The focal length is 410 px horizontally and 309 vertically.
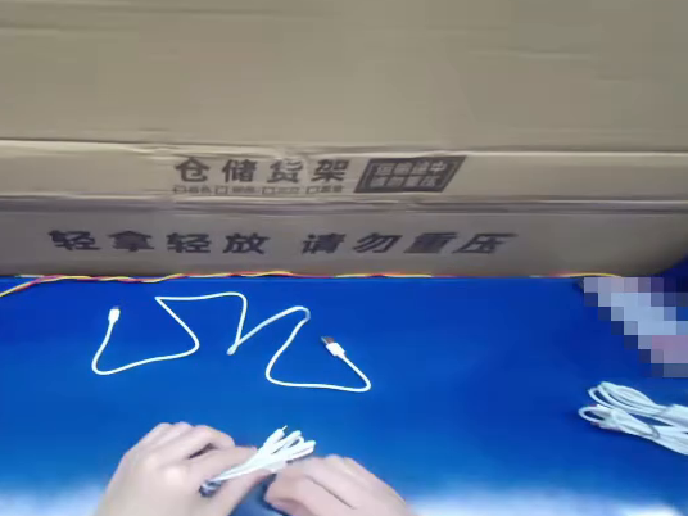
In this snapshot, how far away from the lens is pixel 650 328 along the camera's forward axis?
0.573 metres

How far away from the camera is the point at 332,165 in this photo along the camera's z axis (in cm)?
35.3

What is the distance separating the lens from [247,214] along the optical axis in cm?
38.5

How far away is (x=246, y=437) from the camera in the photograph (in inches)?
12.83

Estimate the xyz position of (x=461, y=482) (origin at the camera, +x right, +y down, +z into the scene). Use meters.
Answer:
(0.089, 0.243, 0.363)

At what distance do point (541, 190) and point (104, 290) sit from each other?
46.3cm

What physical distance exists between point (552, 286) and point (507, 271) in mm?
63

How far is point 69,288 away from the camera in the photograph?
406mm

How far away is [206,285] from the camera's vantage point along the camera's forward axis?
0.460 m

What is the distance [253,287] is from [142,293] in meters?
0.131

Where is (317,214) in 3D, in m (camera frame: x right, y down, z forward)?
(-0.029, -0.055, 0.408)

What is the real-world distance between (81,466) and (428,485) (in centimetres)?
28.4

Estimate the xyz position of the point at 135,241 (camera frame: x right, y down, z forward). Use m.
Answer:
(-0.220, -0.025, 0.395)

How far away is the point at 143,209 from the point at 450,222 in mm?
314

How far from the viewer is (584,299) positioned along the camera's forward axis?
0.609 metres

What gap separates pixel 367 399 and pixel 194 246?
0.261m

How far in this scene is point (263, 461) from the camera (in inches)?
12.01

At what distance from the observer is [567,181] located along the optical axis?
450mm
